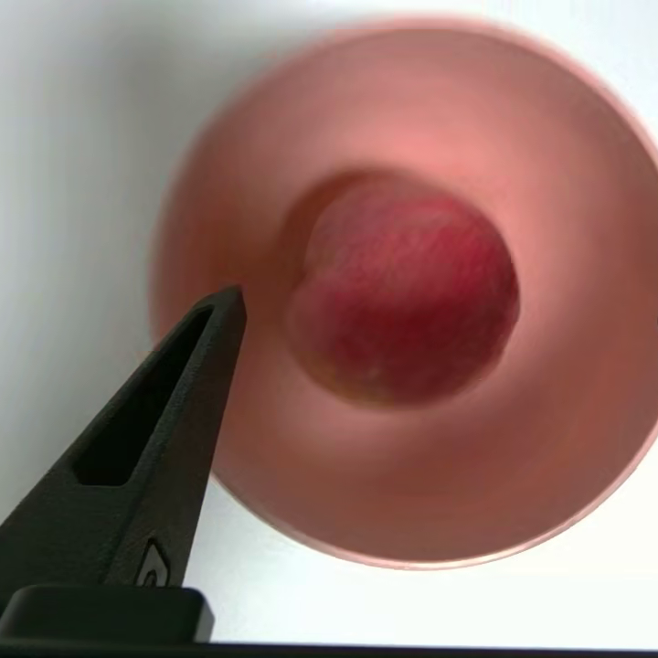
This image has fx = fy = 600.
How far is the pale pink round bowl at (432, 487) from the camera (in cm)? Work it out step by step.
Actual span ≈ 15.8 cm
Opposite edges: (321, 43), (535, 543)
Span in the image = sqrt((535 - 321)^2 + (543 - 43)^2) = 544 px
Distance from the camera = focal length * actual span / span in the image = 600 * 15.8 / 544 = 17.4 cm
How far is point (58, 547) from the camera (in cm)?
6.7
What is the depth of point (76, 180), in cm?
22.1
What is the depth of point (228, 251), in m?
0.188
